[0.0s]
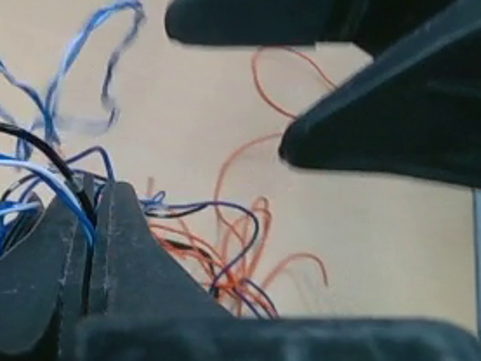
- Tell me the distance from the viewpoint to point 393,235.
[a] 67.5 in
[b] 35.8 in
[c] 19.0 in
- [c]
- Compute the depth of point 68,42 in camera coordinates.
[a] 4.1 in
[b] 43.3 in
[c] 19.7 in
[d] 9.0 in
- [c]
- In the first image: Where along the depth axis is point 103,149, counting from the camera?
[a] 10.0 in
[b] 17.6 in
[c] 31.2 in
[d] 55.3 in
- [b]
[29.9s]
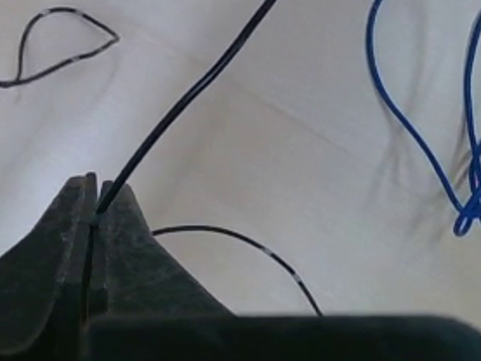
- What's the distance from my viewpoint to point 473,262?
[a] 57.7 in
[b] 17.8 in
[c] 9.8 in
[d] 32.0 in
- [c]
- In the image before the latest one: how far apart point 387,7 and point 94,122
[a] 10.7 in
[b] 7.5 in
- [a]
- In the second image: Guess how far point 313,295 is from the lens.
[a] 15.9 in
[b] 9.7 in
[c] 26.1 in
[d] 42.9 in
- [b]
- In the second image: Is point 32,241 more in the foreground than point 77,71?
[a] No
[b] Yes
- [b]
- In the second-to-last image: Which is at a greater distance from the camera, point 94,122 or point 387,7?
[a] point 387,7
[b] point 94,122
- [b]
